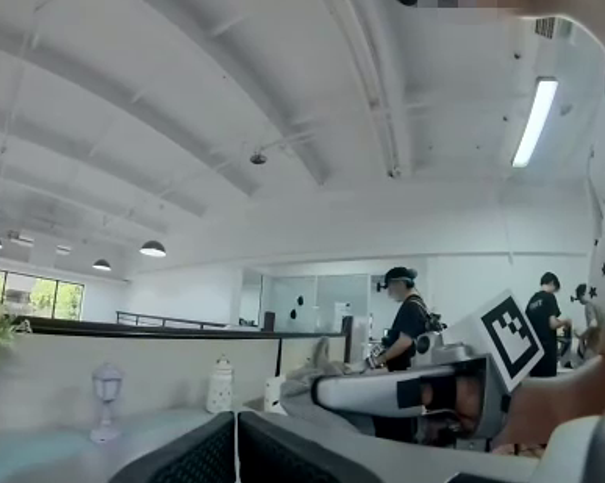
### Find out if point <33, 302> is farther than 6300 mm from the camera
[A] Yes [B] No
[B]

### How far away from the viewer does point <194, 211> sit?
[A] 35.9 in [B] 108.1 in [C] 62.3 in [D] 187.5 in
[D]

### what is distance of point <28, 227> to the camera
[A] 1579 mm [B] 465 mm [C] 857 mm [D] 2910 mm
[D]

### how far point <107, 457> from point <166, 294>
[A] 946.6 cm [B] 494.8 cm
[B]

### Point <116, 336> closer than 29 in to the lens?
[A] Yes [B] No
[A]

